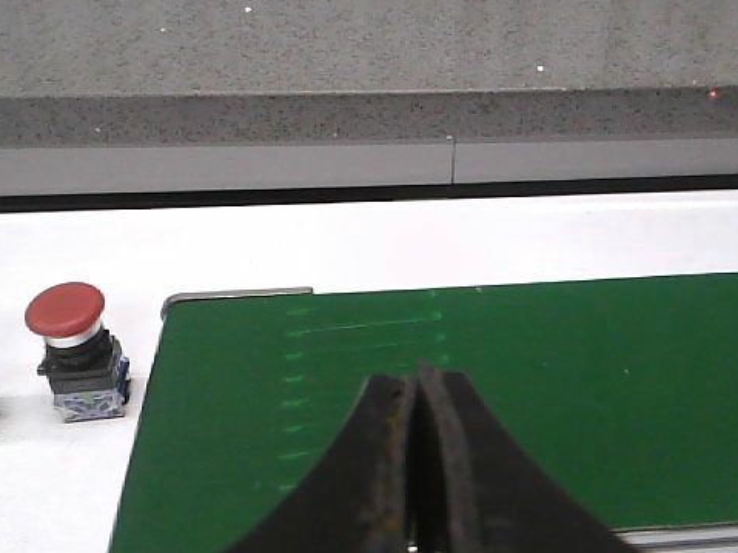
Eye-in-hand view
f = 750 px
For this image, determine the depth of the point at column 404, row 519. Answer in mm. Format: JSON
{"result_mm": 85}
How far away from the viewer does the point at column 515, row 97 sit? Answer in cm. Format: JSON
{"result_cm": 53.0}
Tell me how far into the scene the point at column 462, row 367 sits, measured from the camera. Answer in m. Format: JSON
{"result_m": 0.366}
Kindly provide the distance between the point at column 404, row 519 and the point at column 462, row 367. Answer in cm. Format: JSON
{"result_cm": 28.5}
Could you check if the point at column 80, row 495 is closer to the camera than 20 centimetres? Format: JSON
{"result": false}
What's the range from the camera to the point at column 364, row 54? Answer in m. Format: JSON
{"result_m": 0.575}
